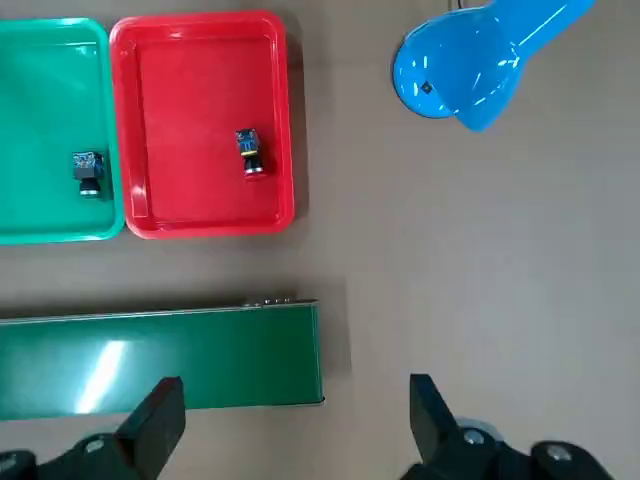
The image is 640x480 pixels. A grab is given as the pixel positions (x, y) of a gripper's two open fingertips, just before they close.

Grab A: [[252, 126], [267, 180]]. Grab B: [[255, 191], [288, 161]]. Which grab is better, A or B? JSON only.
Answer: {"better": "A", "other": "slips"}

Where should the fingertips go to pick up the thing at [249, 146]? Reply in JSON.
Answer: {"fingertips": [[238, 159], [268, 152]]}

